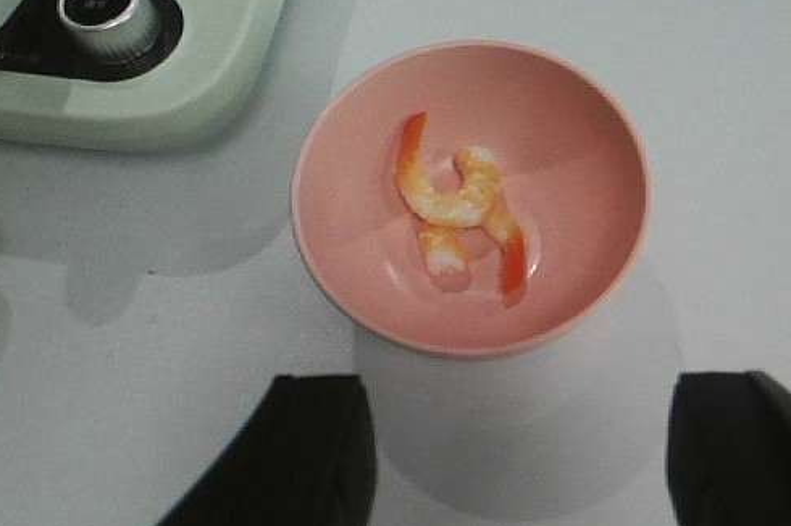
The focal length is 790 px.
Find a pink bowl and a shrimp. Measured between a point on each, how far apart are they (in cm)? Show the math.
Pink bowl: at (565, 146), depth ≈ 33.8 cm
Shrimp: at (462, 207), depth ≈ 33.6 cm
Gap in the image plane ≈ 5.1 cm
Depth gap = 33.8 - 33.6 = 0.2 cm
Straight-line distance = √(gap in the image plane² + depth gap²) = √(5.1² + 0.2²) = 5.1 cm
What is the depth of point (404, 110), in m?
0.337
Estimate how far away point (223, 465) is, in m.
0.091
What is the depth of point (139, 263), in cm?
35.0
